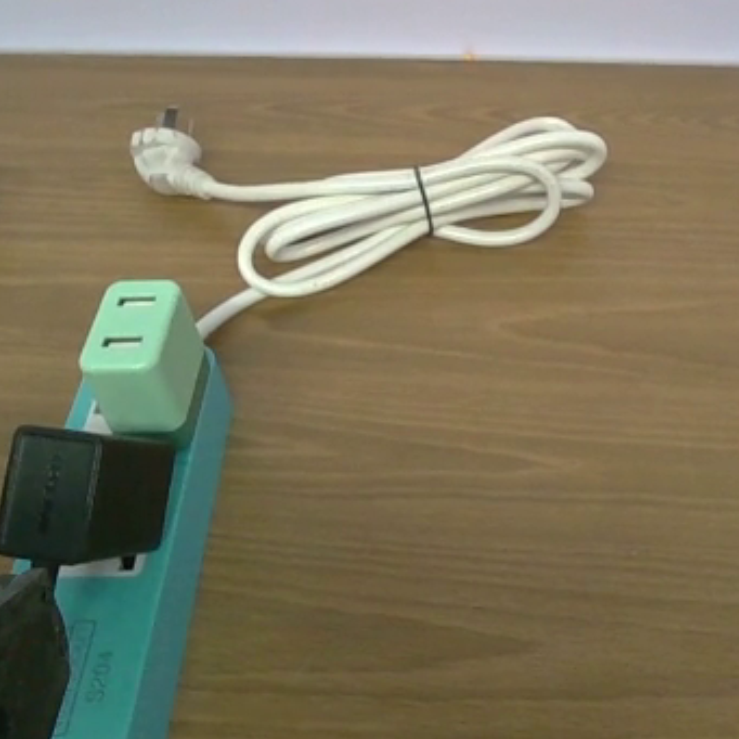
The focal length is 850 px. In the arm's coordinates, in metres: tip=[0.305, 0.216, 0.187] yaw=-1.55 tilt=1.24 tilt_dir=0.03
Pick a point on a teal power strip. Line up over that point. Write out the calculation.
Teal power strip: at (133, 681)
Where the gripper would land: below the picture
Gap right in the picture ~ -0.095 m
Gap up in the picture ~ 0.055 m
Picture right, in the arm's axes = (cos(yaw), sin(yaw)) = (cos(-1.55), sin(-1.55)) = (0.021, -1.000)
Picture up, in the arm's axes = (-sin(yaw), cos(yaw)) = (1.000, 0.021)
Move = gap right * picture right + gap up * picture up = -0.095 * (0.021, -1.000) + 0.055 * (1.000, 0.021) = (0.053, 0.096) m
Target = tip + move = (0.305, 0.216) + (0.053, 0.096) = (0.358, 0.312) m
Distance to move = sqrt(0.053**2 + 0.096**2) = 0.110 m
Lined up before the move (within 0.02 m)? 0.110 >= 0.02, so no
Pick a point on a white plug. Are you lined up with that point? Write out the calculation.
White plug: at (167, 159)
Where the gripper would land: below the picture
Gap right in the picture ~ -0.144 m
Gap up in the picture ~ 0.316 m
Picture right, in the arm's axes = (cos(yaw), sin(yaw)) = (cos(-1.55), sin(-1.55)) = (0.021, -1.000)
Picture up, in the arm's axes = (-sin(yaw), cos(yaw)) = (1.000, 0.021)
Move = gap right * picture right + gap up * picture up = -0.144 * (0.021, -1.000) + 0.316 * (1.000, 0.021) = (0.313, 0.151) m
Target = tip + move = (0.305, 0.216) + (0.313, 0.151) = (0.618, 0.367) m
Distance to move = sqrt(0.313**2 + 0.151**2) = 0.348 m
Lined up (within 0.02 m)? 0.348 >= 0.02, so no
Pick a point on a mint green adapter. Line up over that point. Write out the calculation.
Mint green adapter: at (139, 356)
Where the gripper would land: below the picture
Gap right in the picture ~ -0.099 m
Gap up in the picture ~ 0.136 m
Picture right, in the arm's axes = (cos(yaw), sin(yaw)) = (cos(-1.55), sin(-1.55)) = (0.021, -1.000)
Picture up, in the arm's axes = (-sin(yaw), cos(yaw)) = (1.000, 0.021)
Move = gap right * picture right + gap up * picture up = -0.099 * (0.021, -1.000) + 0.136 * (1.000, 0.021) = (0.134, 0.102) m
Target = tip + move = (0.305, 0.216) + (0.134, 0.102) = (0.439, 0.318) m
Distance to move = sqrt(0.134**2 + 0.102**2) = 0.168 m
Lined up before the move (within 0.02 m)? 0.168 >= 0.02, so no
